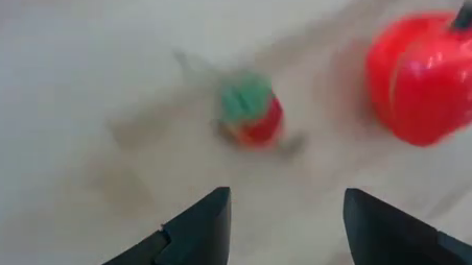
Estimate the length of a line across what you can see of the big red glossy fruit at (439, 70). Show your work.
Actual size: about 5.6 cm
Edge pixels: (409, 16), (468, 123)
Size in the image = sqrt((468 - 409)^2 + (123 - 16)^2) = 122 px
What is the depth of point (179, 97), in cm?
14.9
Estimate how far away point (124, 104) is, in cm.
14.1
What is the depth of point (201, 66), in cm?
15.2
